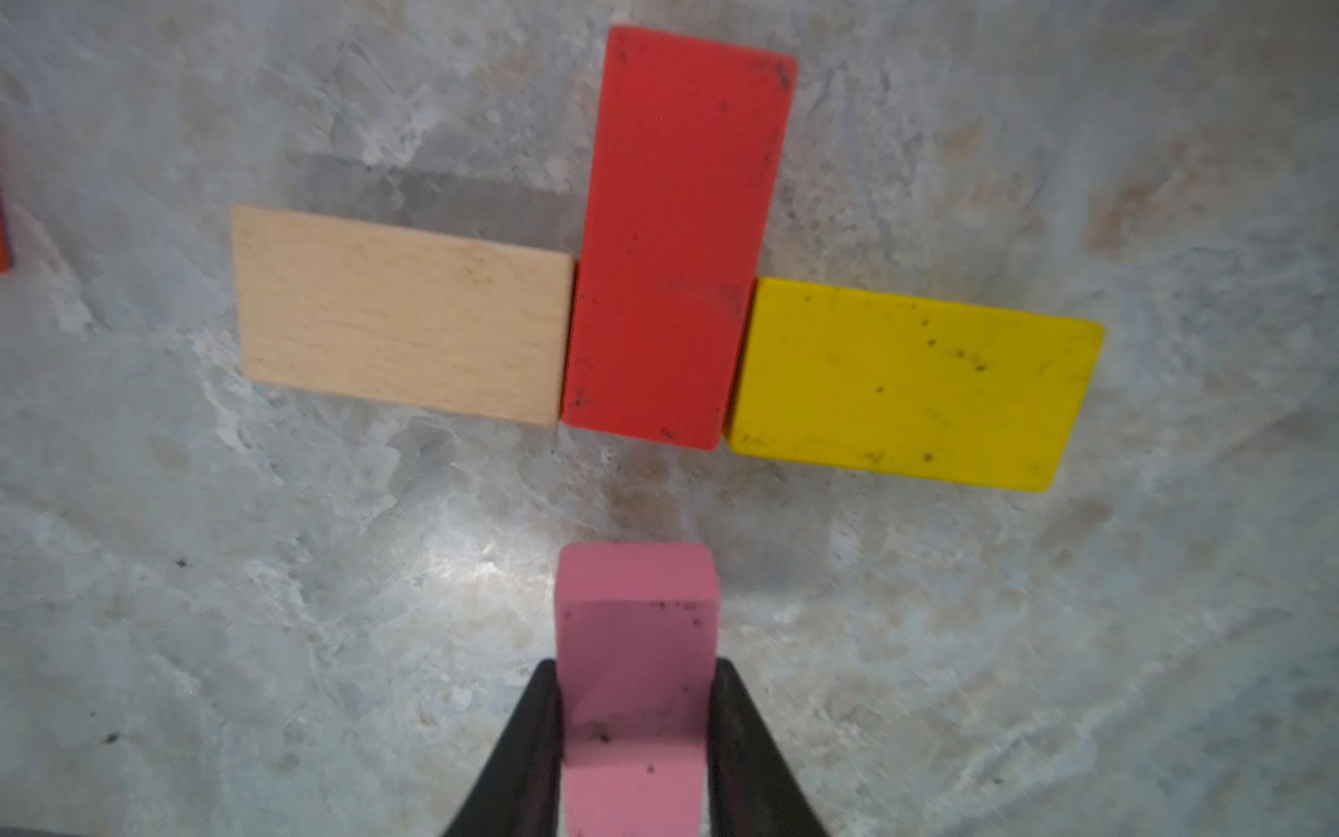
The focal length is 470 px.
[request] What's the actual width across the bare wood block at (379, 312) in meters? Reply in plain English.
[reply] I'd estimate 0.029 m.
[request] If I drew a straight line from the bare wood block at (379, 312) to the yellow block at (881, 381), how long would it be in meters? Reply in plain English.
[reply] Estimated: 0.092 m.
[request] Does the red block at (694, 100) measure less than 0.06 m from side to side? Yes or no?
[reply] yes
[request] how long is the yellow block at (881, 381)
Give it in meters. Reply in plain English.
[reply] Roughly 0.063 m.
